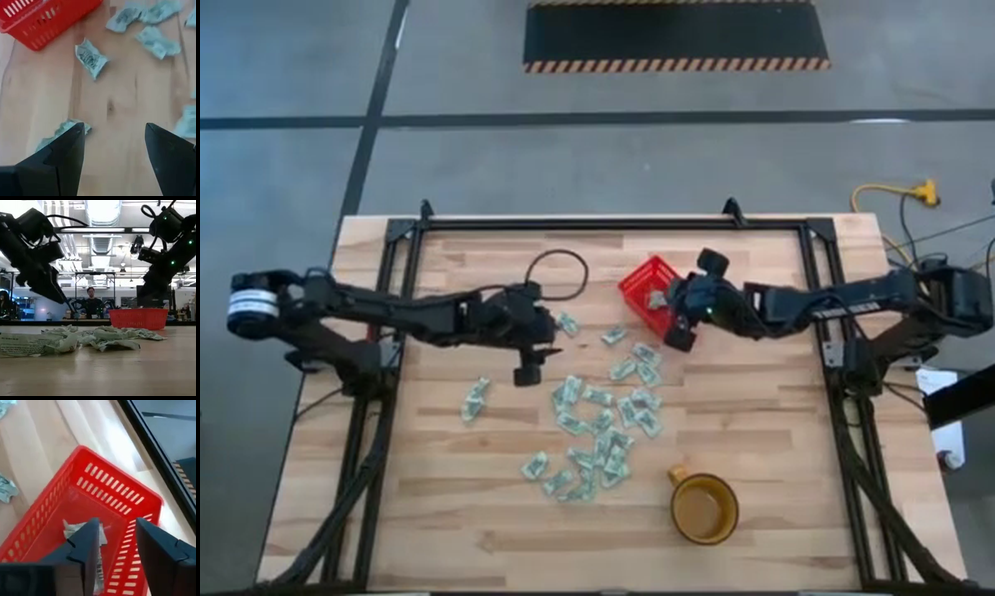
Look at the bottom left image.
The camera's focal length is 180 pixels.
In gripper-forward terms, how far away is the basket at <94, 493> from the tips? Roughly 11.2 cm ahead of the tips.
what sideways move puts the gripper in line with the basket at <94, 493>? 2.3 cm left, roughly.
